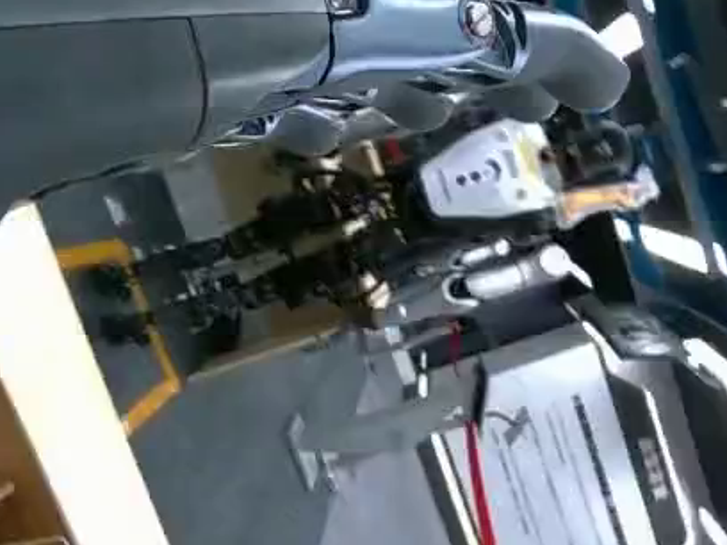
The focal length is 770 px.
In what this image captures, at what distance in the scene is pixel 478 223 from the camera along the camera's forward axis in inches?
74.56

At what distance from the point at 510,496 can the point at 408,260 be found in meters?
3.037

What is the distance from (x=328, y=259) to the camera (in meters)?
2.080

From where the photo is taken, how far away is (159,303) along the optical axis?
230.6 cm

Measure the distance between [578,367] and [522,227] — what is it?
2.980 meters

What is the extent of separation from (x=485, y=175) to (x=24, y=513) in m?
1.609

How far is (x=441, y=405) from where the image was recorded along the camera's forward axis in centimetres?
309.6

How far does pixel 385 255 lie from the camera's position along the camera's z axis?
6.734 ft

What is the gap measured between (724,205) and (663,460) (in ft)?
6.522

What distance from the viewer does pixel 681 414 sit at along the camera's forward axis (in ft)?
14.924

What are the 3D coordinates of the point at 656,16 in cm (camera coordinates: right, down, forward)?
(126.2, -110.2, 318.1)

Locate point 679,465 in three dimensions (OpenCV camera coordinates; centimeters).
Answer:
(194.5, 119.1, 450.0)

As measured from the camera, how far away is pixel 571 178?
1868 millimetres

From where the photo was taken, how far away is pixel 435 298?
1.923 meters

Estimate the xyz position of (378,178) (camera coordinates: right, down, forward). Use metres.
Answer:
(0.045, -0.245, 2.021)

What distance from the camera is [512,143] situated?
1.847 meters
